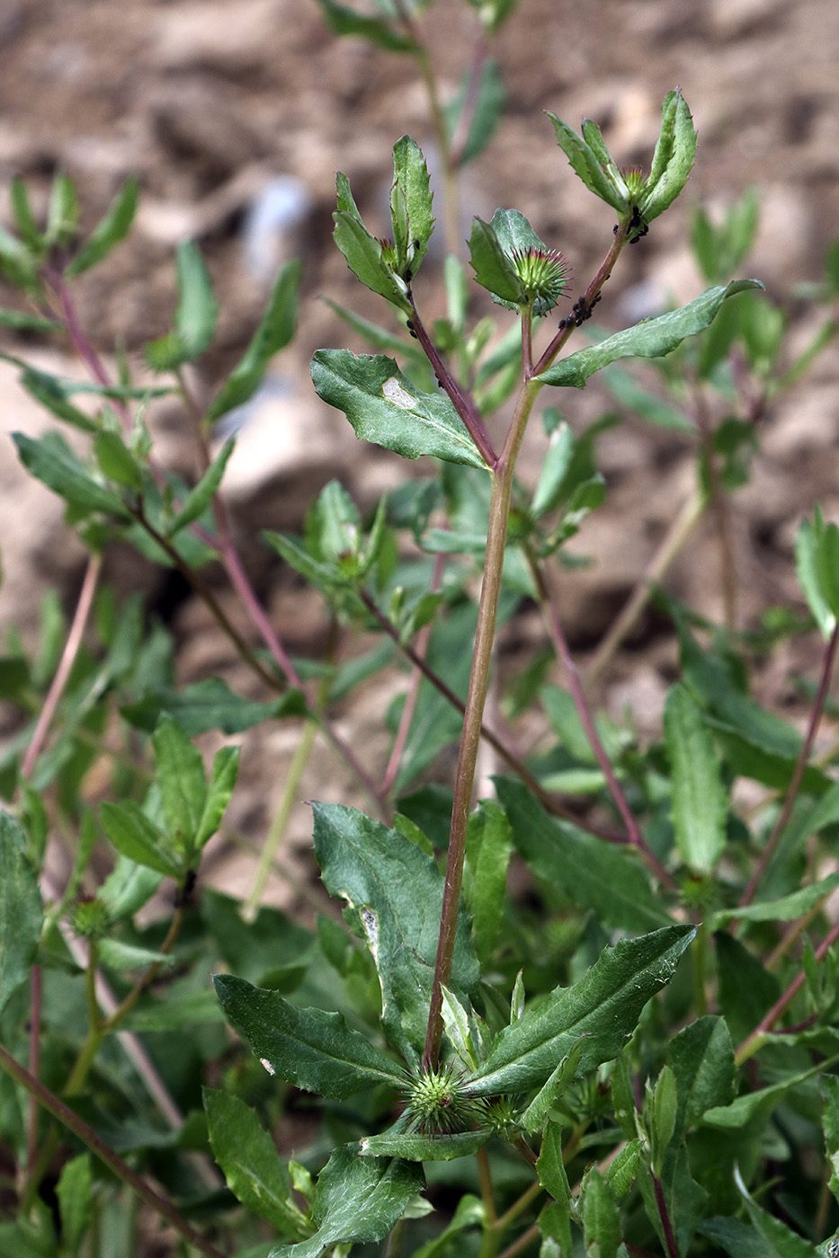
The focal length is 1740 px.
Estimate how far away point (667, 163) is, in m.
0.296
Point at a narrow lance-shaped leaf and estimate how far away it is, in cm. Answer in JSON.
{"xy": [647, 337], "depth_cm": 29.6}
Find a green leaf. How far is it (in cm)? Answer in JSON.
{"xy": [392, 915], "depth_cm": 32.4}
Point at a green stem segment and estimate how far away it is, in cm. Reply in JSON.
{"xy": [474, 707], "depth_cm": 29.2}
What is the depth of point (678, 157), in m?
0.296
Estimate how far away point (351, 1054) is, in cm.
31.1
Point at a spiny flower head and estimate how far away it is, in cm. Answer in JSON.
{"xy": [439, 1101], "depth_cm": 30.1}
